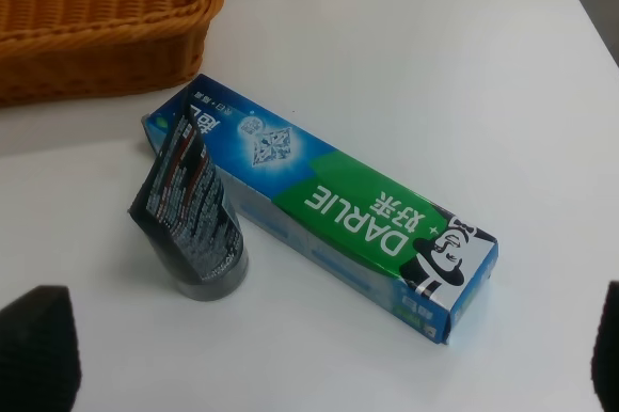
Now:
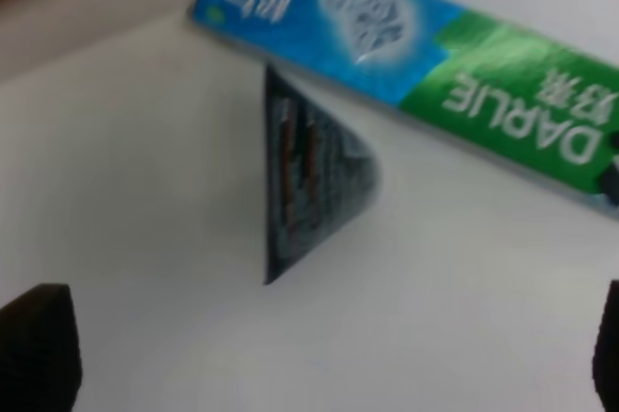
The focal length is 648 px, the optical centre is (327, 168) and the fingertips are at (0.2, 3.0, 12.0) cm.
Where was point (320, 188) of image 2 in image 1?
[194, 204]
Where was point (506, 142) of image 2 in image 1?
[343, 233]
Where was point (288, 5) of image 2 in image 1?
[215, 126]
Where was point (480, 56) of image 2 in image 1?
[336, 177]
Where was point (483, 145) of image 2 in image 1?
[327, 234]
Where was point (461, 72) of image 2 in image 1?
[321, 184]
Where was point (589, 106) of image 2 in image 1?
[403, 219]
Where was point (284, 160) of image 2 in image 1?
[174, 160]
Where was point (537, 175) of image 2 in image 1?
[362, 266]
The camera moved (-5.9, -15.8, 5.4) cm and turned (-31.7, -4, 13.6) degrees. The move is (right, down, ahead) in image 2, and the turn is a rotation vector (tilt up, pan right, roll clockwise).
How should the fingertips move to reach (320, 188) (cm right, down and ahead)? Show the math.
In image 1: (194, 204)
Lens distortion: small
Corrected for the turn = (194, 204) rotated by (31.7, 4, -13.6) degrees = (195, -148)
Parallax in y = -148 - 188 = -336 px
Pixels from centre = -148 - 168 = -316 px
Depth = (focal length * move down - pixels from centre * move ahead) / parallax = (648 * (-15.8) - (-316) * 5.4) / (-336) = (-10238.4 - (-1706.4)) / (-336) = -8532 / (-336) = 25.4 cm
Right of the camera = (x - centre x) * depth / focal length = (320 - 327) * 25.4 / 648 = -0.3 cm
Down from the camera = (y - centre y) * depth / focal length = (188 - 168) * 25.4 / 648 = 0.8 cm
Offset = (right, down, depth) - fingertips = (-0.3, 0.8, 25.4) - (0.2, 3.0, 12.0) = (-0.5, -2.2, 13.4) cm
Would the fingertips close on that exact spot? no
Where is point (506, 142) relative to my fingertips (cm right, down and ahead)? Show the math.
In image 1: (343, 233)
Lens distortion: small
Corrected for the turn = (343, 233) rotated by (31.7, 4, -13.6) degrees = (363, -157)
Parallax in y = -157 - 142 = -299 px
Pixels from centre = -157 - 168 = -325 px
Depth = (focal length * move down - pixels from centre * move ahead) / parallax = (648 * (-15.8) - (-325) * 5.4) / (-299) = (-10238.4 - (-1755)) / (-299) = -8483.4 / (-299) = 28.4 cm
Right of the camera = (x - centre x) * depth / focal length = (506 - 327) * 28.4 / 648 = 7.8 cm
Down from the camera = (y - centre y) * depth / focal length = (142 - 168) * 28.4 / 648 = -1.1 cm
Offset = (right, down, depth) - fingertips = (7.8, -1.1, 28.4) - (0.2, 3.0, 12.0) = (7.6, -4.1, 16.4) cm
Would the fingertips close on that exact spot? no
